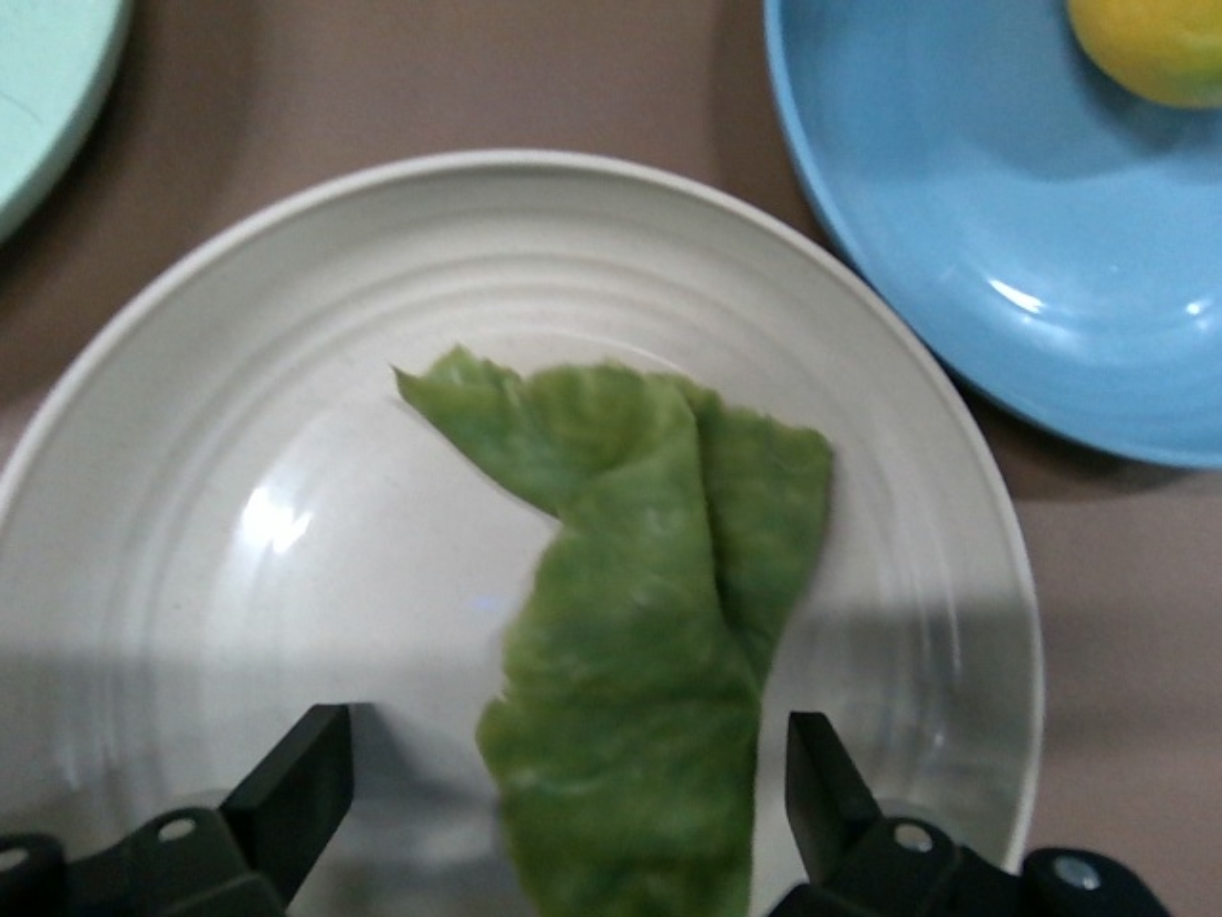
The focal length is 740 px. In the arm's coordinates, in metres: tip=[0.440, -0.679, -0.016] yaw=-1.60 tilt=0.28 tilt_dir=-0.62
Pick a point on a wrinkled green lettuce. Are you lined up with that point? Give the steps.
Wrinkled green lettuce: at (617, 736)
Spot straight below the gripper: (570, 746)
Error right in the picture: about 0.006 m
Error up in the picture: about 0.008 m
Picture right, in the arm's axes = (cos(yaw), sin(yaw)) = (cos(-1.60), sin(-1.60)) = (-0.029, -1.000)
Picture up, in the arm's axes = (-sin(yaw), cos(yaw)) = (1.000, -0.029)
Move = error right * picture right + error up * picture up = 0.006 * (-0.029, -1.000) + 0.008 * (1.000, -0.029) = (0.008, -0.006) m
New position = tip + move = (0.440, -0.679) + (0.008, -0.006) = (0.448, -0.685) m
Distance to move = sqrt(0.008^2 + (-0.006)^2) = 0.010 m
Lined up (within 0.02 m)? 0.010 < 0.02, so yes
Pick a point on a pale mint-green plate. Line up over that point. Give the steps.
Pale mint-green plate: at (62, 48)
Spot straight below the gripper: (570, 746)
Error right in the picture: about -0.098 m
Error up in the picture: about 0.138 m
Picture right, in the arm's axes = (cos(yaw), sin(yaw)) = (cos(-1.60), sin(-1.60)) = (-0.029, -1.000)
Picture up, in the arm's axes = (-sin(yaw), cos(yaw)) = (1.000, -0.029)
Move = error right * picture right + error up * picture up = -0.098 * (-0.029, -1.000) + 0.138 * (1.000, -0.029) = (0.141, 0.094) m
New position = tip + move = (0.440, -0.679) + (0.141, 0.094) = (0.581, -0.585) m
Distance to move = sqrt(0.141^2 + 0.094^2) = 0.169 m
Lined up to begin with (within 0.02 m)? 0.169 >= 0.02, so no
